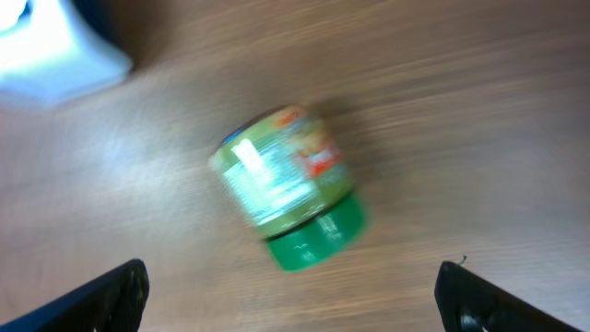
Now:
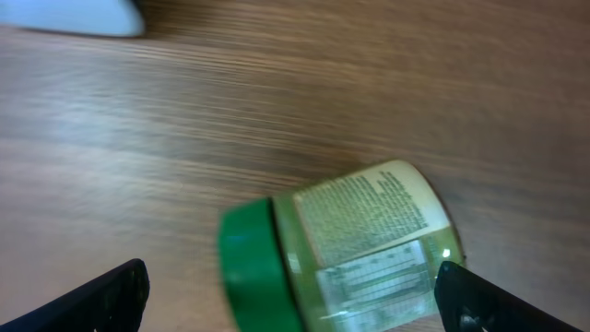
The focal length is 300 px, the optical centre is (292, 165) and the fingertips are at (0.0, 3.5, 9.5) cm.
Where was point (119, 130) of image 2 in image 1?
[146, 146]
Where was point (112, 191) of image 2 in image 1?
[157, 189]
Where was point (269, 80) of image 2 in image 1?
[227, 71]
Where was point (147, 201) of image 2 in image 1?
[182, 188]
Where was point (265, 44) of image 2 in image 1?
[216, 45]
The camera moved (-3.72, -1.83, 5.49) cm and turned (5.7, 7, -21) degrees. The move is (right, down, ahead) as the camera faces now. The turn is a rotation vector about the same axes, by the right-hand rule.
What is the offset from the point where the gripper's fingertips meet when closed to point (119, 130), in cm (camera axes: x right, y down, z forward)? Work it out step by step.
In image 1: (146, 146)
Lens distortion: small
Without the rotation = (146, 146) rotated by (-5.7, -7, 21) degrees = (113, 114)
Shift in y = 114 - 130 = -16 px
Pixels from centre = 114 - 165 = -51 px
Depth = (focal length * move down - pixels from centre * move ahead) / shift = (300 * (-1.83) - (-51) * 5.49) / (-16) = (-549 - (-279.99)) / (-16) = -269.01 / (-16) = 16.8 cm
Right of the camera = (x - centre x) * depth / focal length = (119 - 292) * 16.8 / 300 = -9.7 cm
Down from the camera = (y - centre y) * depth / focal length = (130 - 165) * 16.8 / 300 = -2.0 cm
From the fingertips = (right, down, depth) - fingertips = (-9.7, -2.0, 16.8) - (0.0, 3.5, 9.5) = (-9.7, -5.5, 7.3) cm
If I closed now, would that point be between the fingertips? no
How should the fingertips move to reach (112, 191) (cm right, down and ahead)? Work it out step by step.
In image 1: (157, 189)
Lens distortion: small
Without the rotation = (157, 189) rotated by (-5.7, -7, 21) degrees = (105, 160)
Shift in y = 160 - 191 = -31 px
Pixels from centre = 160 - 165 = -5 px
Depth = (focal length * move down - pixels from centre * move ahead) / shift = (300 * (-1.83) - (-5) * 5.49) / (-31) = (-549 - (-27.45)) / (-31) = -521.55 / (-31) = 16.8 cm
Right of the camera = (x - centre x) * depth / focal length = (112 - 292) * 16.8 / 300 = -10.1 cm
Down from the camera = (y - centre y) * depth / focal length = (191 - 165) * 16.8 / 300 = 1.5 cm
From the fingertips = (right, down, depth) - fingertips = (-10.1, 1.5, 16.8) - (0.0, 3.5, 9.5) = (-10.1, -2.0, 7.3) cm
If I closed now, would that point be between the fingertips? no
